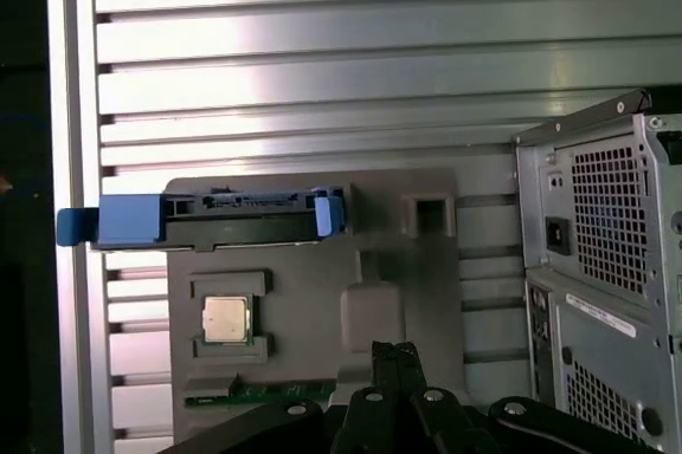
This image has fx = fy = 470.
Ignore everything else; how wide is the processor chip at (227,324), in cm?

About 3.4 cm across.

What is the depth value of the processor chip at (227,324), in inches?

Roughly 13.1 in from the viewpoint.

